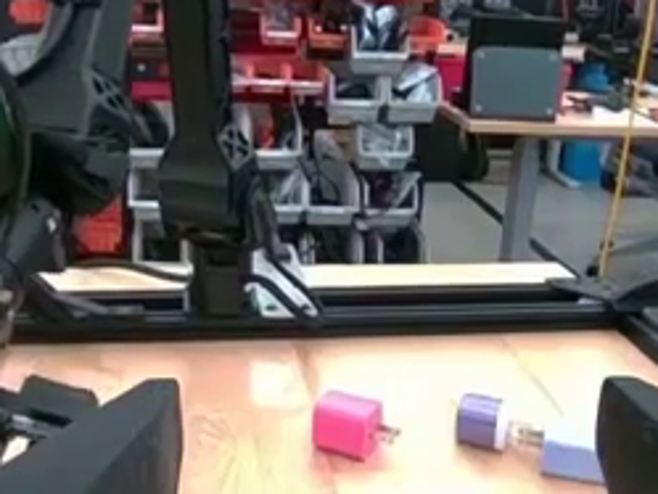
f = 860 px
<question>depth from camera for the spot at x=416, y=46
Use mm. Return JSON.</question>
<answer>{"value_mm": 2327}</answer>
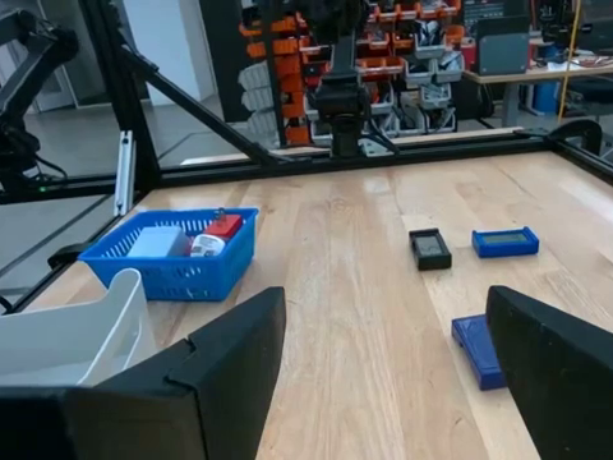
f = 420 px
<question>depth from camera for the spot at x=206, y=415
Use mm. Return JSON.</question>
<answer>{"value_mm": 62}</answer>
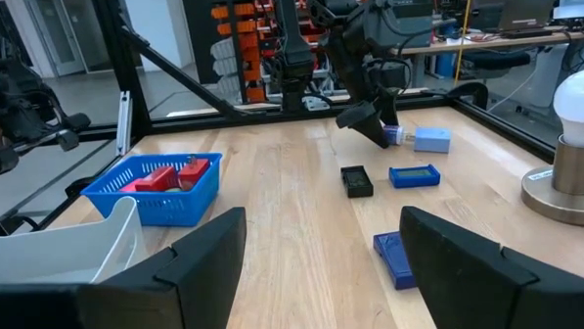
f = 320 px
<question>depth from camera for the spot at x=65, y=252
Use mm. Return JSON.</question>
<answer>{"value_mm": 327}</answer>
